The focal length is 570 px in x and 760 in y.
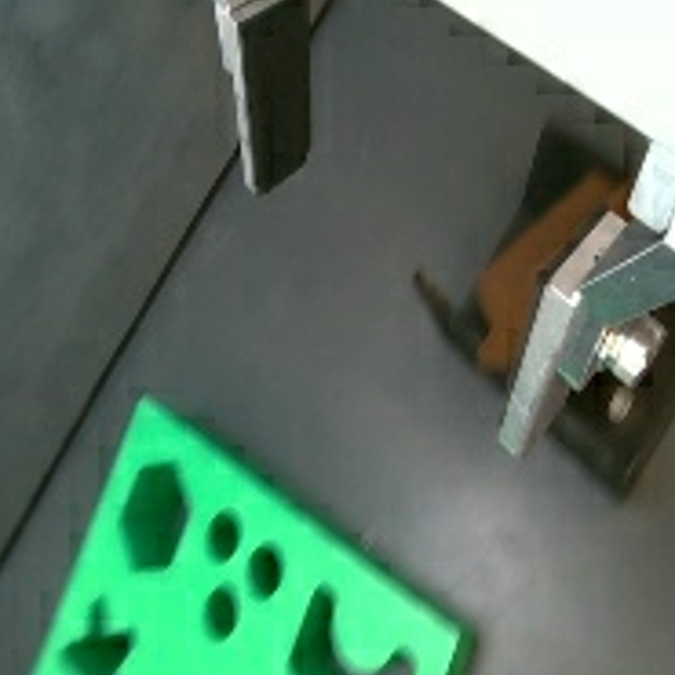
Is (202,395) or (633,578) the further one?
(202,395)

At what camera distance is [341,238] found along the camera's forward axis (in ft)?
1.31

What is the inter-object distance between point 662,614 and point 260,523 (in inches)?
8.27

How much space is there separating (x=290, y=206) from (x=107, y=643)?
0.25 metres

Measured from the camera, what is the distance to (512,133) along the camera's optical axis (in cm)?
36.8

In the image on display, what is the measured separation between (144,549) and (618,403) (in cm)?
28.9

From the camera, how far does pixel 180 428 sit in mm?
354

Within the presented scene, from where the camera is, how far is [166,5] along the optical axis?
42.1 cm

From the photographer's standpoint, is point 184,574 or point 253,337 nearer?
point 184,574

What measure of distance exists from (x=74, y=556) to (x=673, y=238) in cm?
44.5

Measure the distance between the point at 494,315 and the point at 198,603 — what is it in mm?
203

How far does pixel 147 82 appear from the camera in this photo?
1.400 feet

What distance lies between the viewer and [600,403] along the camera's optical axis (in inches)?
11.81

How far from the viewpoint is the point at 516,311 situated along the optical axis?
0.798 ft

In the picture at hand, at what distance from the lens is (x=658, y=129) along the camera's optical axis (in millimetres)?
71

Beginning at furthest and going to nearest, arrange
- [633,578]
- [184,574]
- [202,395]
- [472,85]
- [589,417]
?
[202,395], [472,85], [184,574], [589,417], [633,578]

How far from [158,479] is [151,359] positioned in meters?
0.10

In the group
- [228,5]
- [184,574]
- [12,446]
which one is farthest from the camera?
[12,446]

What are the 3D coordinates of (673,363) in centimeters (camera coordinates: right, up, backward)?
(17.4, -1.0, -29.1)

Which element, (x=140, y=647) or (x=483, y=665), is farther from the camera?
(x=140, y=647)

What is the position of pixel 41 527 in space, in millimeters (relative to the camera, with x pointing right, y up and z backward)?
(-234, -113, -448)

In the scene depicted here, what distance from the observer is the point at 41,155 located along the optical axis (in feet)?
1.37

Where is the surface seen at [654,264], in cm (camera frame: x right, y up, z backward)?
(5.1, 0.9, -9.1)
